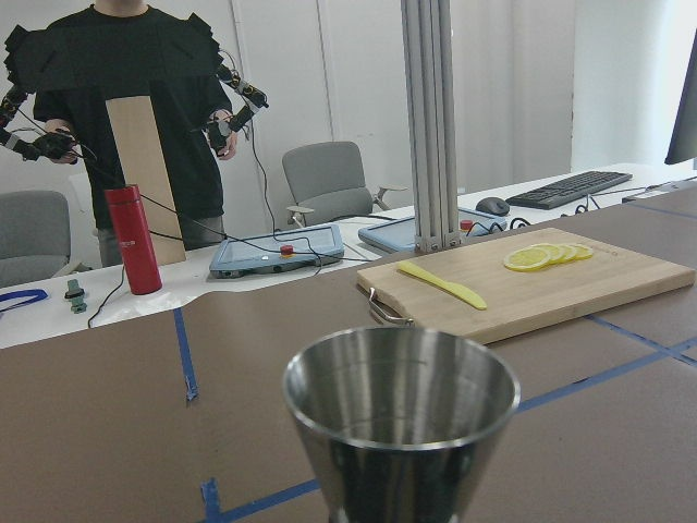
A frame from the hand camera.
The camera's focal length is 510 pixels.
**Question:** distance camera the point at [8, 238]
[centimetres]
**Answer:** 192.6 cm

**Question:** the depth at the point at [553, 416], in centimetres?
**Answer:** 38.6 cm

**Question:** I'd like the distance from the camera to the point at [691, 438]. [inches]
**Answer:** 13.7 in

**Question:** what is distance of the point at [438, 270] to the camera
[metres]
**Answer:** 0.654 m

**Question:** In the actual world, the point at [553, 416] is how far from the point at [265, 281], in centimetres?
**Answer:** 74.3 cm

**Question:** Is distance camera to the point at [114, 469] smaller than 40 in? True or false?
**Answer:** True

